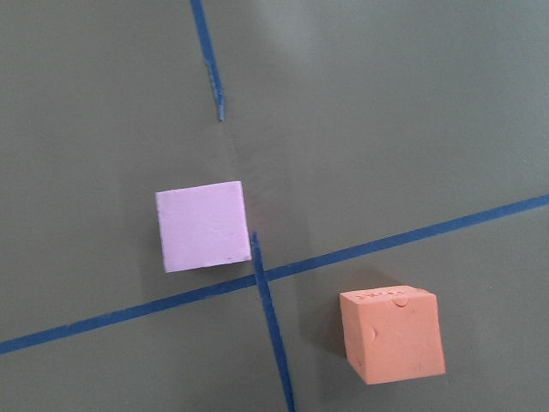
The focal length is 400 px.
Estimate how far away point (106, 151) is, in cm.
35.1
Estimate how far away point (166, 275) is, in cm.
34.8
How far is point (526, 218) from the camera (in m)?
0.38
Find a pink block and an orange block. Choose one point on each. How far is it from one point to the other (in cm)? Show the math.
Pink block: at (202, 218), depth ≈ 29.5 cm
Orange block: at (391, 330), depth ≈ 29.5 cm
Difference across the image ≈ 16.3 cm
Depth difference = 29.5 − 29.5 = 0.0 cm
Distance = √(difference across the image² + depth difference²) = √(16.3² + 0.0²) = 16.3 cm
